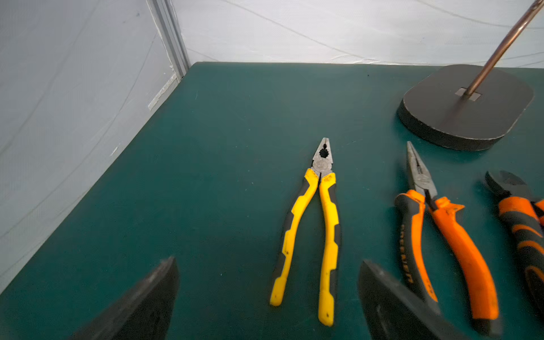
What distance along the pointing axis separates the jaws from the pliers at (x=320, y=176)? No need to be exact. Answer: 0.12 m
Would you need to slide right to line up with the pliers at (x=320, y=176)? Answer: Yes
